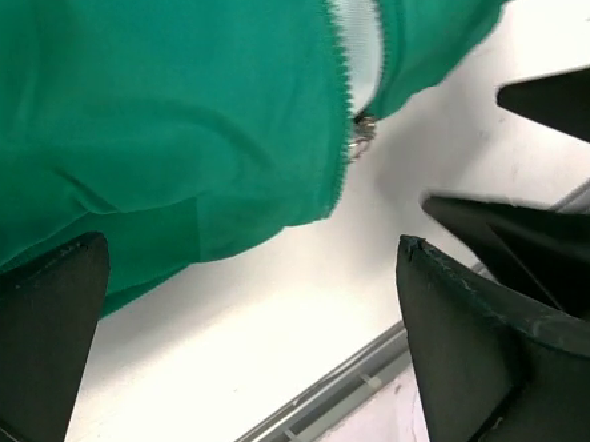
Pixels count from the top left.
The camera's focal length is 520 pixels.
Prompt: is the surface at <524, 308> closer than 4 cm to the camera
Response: nope

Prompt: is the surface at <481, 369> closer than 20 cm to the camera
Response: yep

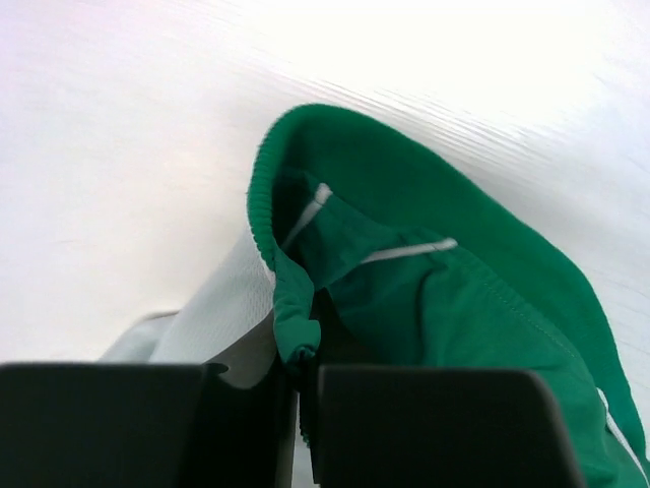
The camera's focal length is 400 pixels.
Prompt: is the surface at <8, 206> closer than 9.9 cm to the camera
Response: nope

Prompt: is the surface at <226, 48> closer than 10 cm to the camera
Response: nope

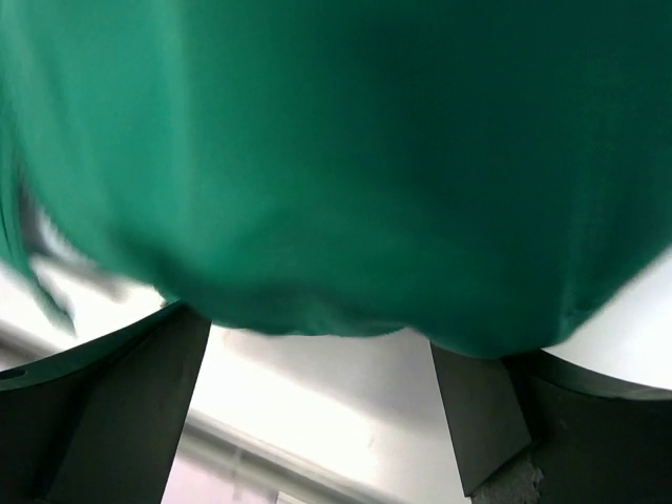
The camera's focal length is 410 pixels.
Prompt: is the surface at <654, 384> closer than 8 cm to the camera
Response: nope

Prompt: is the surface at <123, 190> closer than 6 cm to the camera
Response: nope

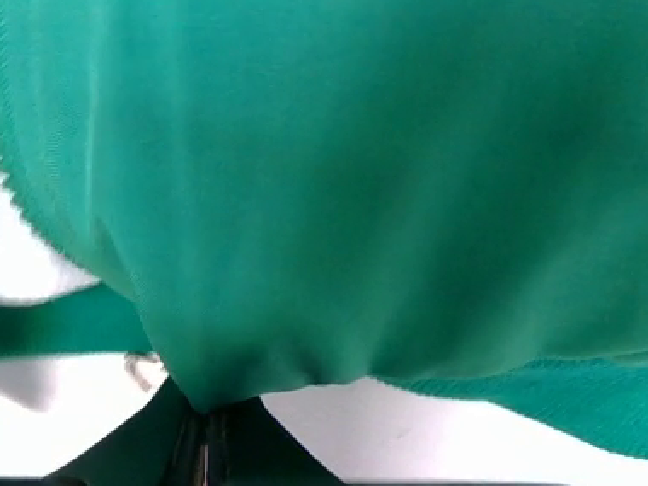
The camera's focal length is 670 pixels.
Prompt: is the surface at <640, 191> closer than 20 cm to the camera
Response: yep

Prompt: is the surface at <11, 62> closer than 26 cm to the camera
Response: yep

